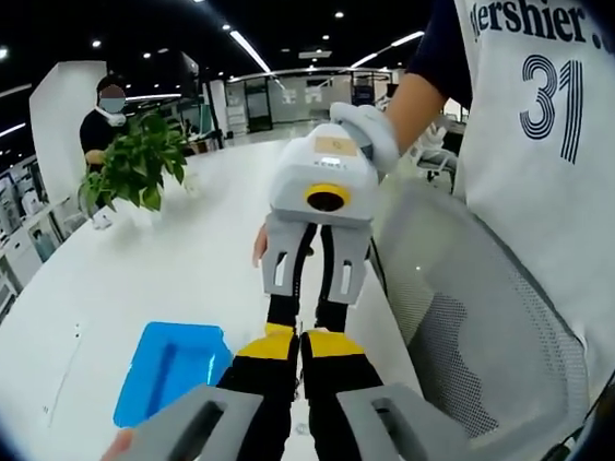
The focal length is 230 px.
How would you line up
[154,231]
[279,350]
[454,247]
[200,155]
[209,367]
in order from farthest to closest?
1. [200,155]
2. [154,231]
3. [454,247]
4. [209,367]
5. [279,350]

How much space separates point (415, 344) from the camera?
277mm

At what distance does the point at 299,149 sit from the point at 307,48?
5.702m

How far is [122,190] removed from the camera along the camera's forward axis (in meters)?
0.465

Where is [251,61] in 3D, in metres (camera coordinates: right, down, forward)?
(-1.282, -4.067, 4.325)

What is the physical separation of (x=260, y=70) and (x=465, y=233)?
6258 millimetres

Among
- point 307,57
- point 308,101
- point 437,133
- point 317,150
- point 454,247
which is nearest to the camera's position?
point 317,150

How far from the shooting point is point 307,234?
0.593 ft

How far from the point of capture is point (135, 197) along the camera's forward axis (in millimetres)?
499

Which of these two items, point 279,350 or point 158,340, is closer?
point 279,350

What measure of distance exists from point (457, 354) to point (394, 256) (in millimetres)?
206

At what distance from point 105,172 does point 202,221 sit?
1.149 feet

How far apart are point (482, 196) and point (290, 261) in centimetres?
24.4

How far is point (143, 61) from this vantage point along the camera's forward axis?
2.425m

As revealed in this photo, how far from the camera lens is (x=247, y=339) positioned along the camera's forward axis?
0.292 meters

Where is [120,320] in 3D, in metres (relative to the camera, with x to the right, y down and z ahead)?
(-0.348, 0.172, 0.301)

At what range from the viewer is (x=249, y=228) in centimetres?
55.8

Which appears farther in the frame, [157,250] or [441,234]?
[157,250]

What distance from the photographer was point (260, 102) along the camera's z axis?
206.11 inches

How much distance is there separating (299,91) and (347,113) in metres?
6.132

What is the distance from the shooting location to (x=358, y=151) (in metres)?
0.132

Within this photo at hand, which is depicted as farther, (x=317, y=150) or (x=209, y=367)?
(x=209, y=367)

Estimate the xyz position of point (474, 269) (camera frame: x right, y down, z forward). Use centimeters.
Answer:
(22.6, 5.2, 24.7)
